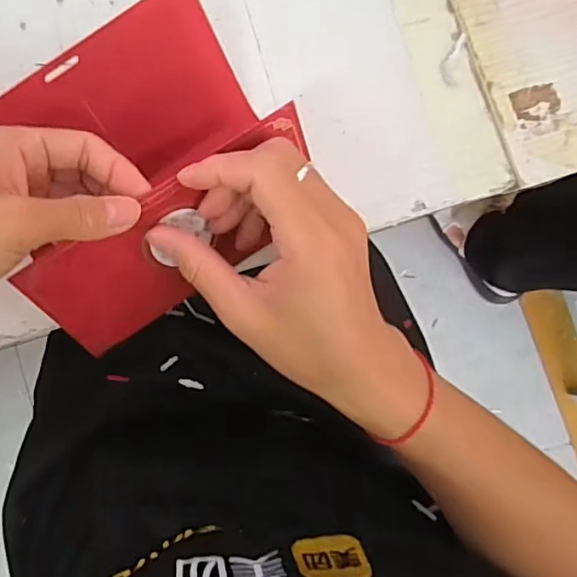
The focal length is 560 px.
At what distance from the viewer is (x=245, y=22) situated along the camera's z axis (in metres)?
0.322

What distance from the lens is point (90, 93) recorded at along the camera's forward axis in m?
0.266

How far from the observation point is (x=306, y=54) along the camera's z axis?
1.068 feet

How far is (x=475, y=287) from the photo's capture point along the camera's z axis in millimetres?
1121

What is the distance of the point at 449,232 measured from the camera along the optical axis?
1079mm

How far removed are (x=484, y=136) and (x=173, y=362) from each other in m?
0.271

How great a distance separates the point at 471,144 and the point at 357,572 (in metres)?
0.231

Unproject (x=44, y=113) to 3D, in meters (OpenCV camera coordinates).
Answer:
(-0.123, -0.089, 0.260)

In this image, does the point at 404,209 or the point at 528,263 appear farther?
the point at 528,263

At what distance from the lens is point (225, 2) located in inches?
12.58

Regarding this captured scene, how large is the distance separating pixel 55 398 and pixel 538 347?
93.4cm

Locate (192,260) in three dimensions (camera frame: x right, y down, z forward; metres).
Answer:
(-0.045, -0.014, 0.253)

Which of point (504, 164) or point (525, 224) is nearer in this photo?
point (504, 164)

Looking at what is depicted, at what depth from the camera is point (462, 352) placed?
1.125 m

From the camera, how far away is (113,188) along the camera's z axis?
0.819 feet

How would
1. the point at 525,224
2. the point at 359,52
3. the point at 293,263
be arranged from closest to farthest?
the point at 293,263
the point at 359,52
the point at 525,224

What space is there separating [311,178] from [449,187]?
125 mm

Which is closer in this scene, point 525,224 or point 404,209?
point 404,209

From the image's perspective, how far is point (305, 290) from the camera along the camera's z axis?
0.239 m

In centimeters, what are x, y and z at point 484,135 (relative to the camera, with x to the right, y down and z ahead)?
(10.9, -9.0, 34.1)

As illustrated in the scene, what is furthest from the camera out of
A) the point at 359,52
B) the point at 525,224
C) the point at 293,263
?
the point at 525,224

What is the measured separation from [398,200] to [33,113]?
0.208 meters

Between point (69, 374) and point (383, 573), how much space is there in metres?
0.314
